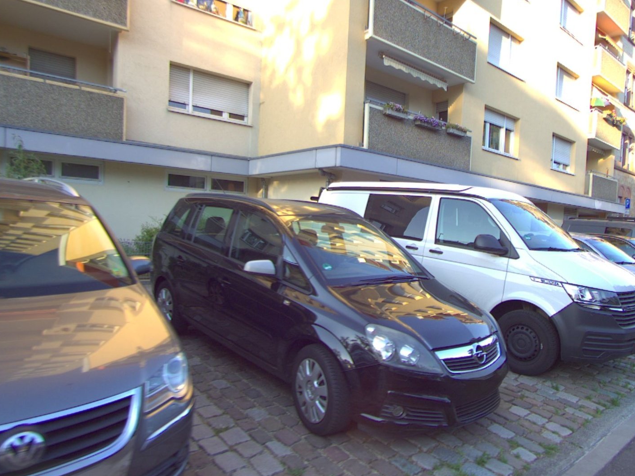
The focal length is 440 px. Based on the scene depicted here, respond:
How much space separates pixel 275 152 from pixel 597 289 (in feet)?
32.7

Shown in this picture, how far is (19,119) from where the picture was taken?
999 cm

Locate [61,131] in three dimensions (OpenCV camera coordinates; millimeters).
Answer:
(-5643, -2251, 10133)

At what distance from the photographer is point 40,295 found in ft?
7.93

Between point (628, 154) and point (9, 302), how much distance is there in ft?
94.8

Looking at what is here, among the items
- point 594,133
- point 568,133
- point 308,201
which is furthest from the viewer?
point 594,133

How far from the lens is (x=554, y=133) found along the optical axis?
686 inches

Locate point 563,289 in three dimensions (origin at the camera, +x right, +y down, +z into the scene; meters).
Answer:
(2.48, 0.50, 4.35)

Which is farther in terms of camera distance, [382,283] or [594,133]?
[594,133]

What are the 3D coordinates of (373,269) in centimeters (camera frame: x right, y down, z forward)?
(48, 25, 374)

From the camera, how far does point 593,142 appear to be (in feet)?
68.6

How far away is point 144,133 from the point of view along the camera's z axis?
38.7ft

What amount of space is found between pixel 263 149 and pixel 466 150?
6.09 metres

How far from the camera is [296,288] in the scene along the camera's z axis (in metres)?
3.49

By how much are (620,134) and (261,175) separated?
61.1 feet

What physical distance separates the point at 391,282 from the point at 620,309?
8.33ft

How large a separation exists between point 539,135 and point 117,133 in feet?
47.9

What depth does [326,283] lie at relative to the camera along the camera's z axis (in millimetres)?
3263

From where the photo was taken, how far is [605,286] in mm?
4254

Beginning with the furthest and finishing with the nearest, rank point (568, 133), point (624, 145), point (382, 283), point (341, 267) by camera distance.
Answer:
point (624, 145) → point (568, 133) → point (341, 267) → point (382, 283)

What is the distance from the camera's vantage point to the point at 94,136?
10496mm

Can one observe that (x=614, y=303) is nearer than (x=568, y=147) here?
Yes

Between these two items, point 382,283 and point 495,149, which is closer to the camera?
point 382,283
